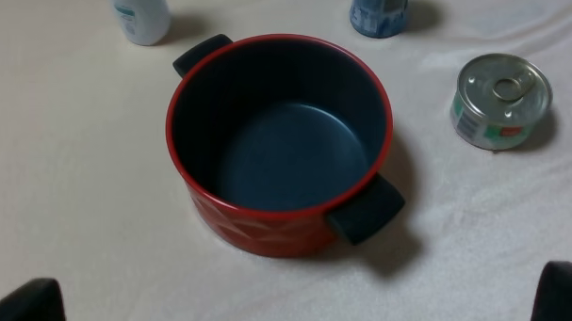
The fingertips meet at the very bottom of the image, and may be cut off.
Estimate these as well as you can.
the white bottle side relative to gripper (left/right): Left.
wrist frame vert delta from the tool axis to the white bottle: Up by 20 mm.
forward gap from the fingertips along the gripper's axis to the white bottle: 369 mm.
